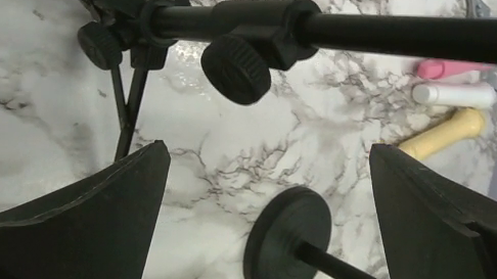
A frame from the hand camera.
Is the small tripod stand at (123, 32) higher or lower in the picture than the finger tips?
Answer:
higher
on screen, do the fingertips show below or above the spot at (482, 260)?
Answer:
above
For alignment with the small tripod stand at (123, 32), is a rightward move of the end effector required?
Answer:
no
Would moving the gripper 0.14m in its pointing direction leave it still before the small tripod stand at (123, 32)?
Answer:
no
